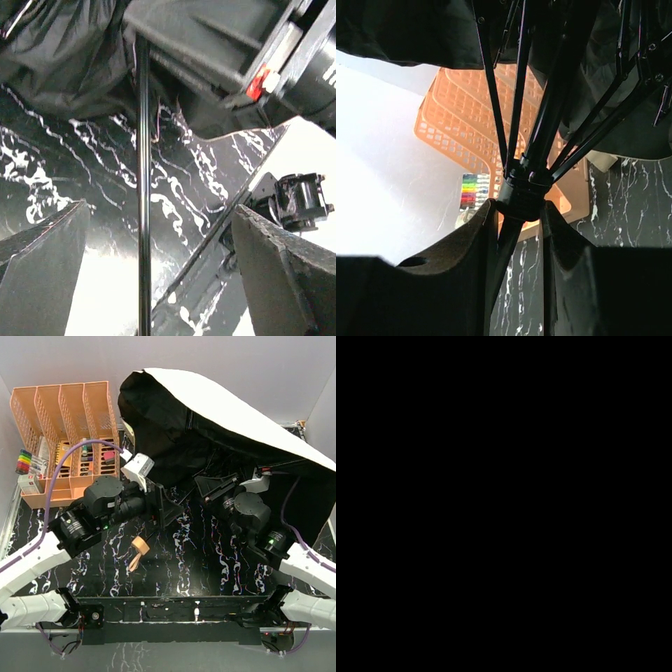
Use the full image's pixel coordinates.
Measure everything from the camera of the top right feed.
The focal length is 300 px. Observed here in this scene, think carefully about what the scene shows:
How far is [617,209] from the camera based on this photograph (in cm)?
46.3

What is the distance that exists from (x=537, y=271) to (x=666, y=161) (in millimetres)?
341

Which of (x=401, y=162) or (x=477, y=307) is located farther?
(x=401, y=162)

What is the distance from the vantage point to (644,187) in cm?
42.8

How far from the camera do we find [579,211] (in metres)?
0.513

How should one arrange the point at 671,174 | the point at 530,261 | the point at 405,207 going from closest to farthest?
1. the point at 671,174
2. the point at 530,261
3. the point at 405,207

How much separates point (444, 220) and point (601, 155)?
477 mm

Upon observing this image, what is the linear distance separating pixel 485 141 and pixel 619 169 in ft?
1.320

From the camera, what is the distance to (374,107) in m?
0.830

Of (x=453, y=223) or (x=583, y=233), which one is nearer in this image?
(x=583, y=233)

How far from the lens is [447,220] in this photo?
833 mm

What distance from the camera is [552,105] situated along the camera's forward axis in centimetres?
11.5

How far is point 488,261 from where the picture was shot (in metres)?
0.109

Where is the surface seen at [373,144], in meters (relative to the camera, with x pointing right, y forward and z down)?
(-0.327, 0.803, -0.061)

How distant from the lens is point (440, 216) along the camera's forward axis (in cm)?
82.7

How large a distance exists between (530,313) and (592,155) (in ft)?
1.081

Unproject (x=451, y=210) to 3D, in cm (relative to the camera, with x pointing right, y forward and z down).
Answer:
(-14.1, 84.5, 11.6)
